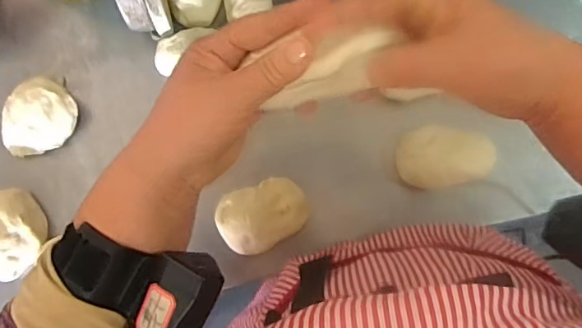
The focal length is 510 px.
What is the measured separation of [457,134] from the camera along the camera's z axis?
53.0 centimetres

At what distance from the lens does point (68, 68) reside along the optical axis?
564 mm

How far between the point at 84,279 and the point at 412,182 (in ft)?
1.120

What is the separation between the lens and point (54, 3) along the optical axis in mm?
585

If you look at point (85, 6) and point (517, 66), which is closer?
point (517, 66)

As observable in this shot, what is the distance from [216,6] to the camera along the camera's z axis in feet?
1.838

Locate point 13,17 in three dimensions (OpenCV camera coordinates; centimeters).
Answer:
(-32.3, -17.0, 57.6)

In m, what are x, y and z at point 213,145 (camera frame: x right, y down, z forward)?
(-0.043, -0.011, 0.284)

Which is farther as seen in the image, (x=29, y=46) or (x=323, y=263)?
(x=29, y=46)

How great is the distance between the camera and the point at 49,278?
0.286 metres

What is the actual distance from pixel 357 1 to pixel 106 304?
21.8cm

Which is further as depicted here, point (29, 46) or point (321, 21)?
point (29, 46)

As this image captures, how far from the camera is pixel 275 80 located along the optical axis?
0.914 ft

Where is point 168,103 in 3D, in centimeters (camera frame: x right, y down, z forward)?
(-6.8, -3.3, 27.9)

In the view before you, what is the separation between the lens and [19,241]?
49.9 centimetres

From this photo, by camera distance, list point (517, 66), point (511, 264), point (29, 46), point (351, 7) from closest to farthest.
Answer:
point (517, 66), point (351, 7), point (511, 264), point (29, 46)

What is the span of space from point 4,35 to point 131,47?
0.149m

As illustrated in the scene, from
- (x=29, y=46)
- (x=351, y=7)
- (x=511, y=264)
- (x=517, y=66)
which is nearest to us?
(x=517, y=66)

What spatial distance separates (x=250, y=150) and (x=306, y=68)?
54.3 centimetres

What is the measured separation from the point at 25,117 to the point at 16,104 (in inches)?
0.64

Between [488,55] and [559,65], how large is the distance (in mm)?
34

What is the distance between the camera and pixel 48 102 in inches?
20.44

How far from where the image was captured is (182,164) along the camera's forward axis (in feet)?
0.929
